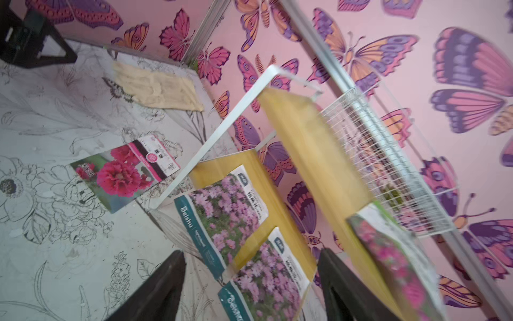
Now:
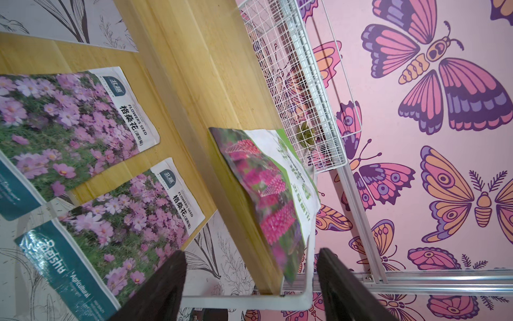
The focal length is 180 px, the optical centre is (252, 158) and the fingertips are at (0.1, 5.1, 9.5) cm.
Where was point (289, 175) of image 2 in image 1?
[403, 247]
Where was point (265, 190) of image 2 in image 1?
[393, 263]
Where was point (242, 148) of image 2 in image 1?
[365, 229]
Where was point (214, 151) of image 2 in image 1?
[352, 236]
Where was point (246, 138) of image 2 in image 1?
[363, 220]
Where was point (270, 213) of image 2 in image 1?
[405, 284]
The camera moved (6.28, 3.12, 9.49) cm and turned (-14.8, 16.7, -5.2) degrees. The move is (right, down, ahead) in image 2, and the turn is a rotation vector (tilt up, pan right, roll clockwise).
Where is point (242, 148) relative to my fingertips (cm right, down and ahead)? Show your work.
Match in image 1: (365, 229)
Lens distortion: small
Without the rotation = (365, 229) rotated by (14.8, -16.7, 5.2) degrees = (293, 180)
Shift in x = 293 − 242 = 51 px
Pixels from centre = 293 − 252 = 41 px
Depth = (focal length × move right − pixels from centre × move ahead) / shift = (180 × 6.28 − 41 × 9.49) / 51 = (1130.4 − 389.09) / 51 = 741.31 / 51 = 14.5 cm
Right of the camera = (x − centre x) × depth / focal length = (242 − 252) × 14.5 / 180 = -0.8 cm
Down from the camera = (y − centre y) × depth / focal length = (148 − 158) × 14.5 / 180 = -0.8 cm
From the fingertips = (right, down, depth) − fingertips = (-0.8, -0.8, 14.5) − (0.1, 5.1, 9.5) = (-0.9, -5.9, 5.0) cm
Between the fingers? no
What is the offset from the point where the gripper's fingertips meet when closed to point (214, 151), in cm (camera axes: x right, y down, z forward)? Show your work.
Match in image 1: (352, 236)
Lens distortion: small
Without the rotation = (352, 236) rotated by (14.8, -16.7, 5.2) degrees = (283, 185)
Shift in x = 283 − 214 = 69 px
Pixels from centre = 283 − 252 = 31 px
Depth = (focal length × move right − pixels from centre × move ahead) / shift = (180 × 6.28 − 31 × 9.49) / 69 = (1130.4 − 294.19) / 69 = 836.21 / 69 = 12.1 cm
Right of the camera = (x − centre x) × depth / focal length = (214 − 252) × 12.1 / 180 = -2.6 cm
Down from the camera = (y − centre y) × depth / focal length = (151 − 158) × 12.1 / 180 = -0.5 cm
From the fingertips = (right, down, depth) − fingertips = (-2.6, -0.5, 12.1) − (0.1, 5.1, 9.5) = (-2.7, -5.6, 2.6) cm
Between the fingers? no
